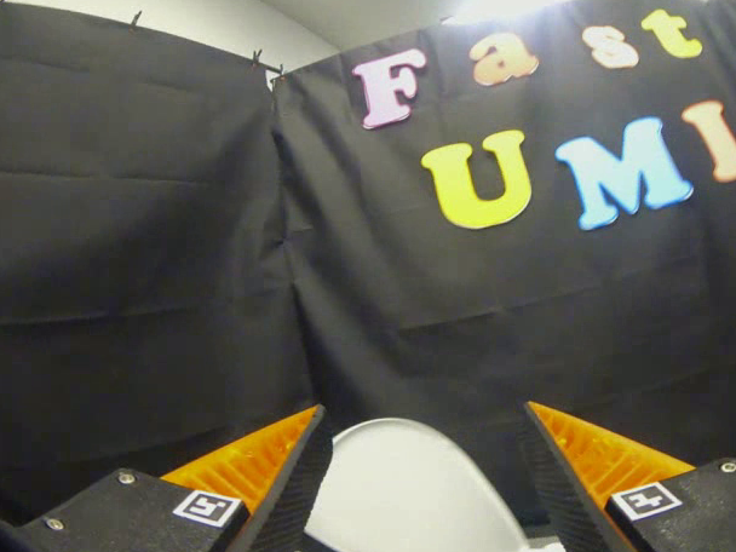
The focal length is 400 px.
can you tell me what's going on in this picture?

a gripper with two orange-and-black fingers is near a smooth, rounded white object, with dark hanging sheets and colorful letters behind it.

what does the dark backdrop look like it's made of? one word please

fabric

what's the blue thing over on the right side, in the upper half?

a letter m

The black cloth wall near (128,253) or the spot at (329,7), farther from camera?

spot at (329,7)

